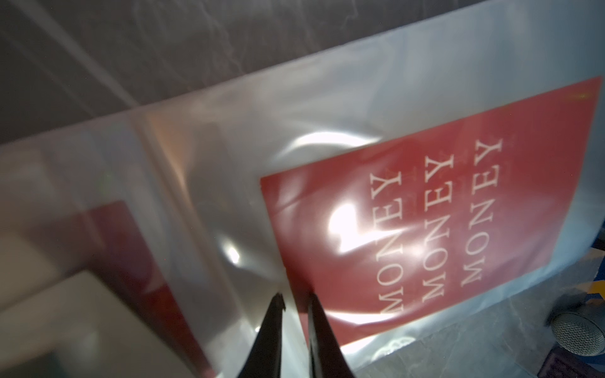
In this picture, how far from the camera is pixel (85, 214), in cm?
6.3 cm.
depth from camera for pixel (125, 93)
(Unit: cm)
6.1 cm.
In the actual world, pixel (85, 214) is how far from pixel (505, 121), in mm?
163 mm.
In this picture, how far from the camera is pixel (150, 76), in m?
0.063 m.
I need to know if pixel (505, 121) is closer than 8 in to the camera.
Yep.
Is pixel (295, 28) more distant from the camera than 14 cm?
Nope.
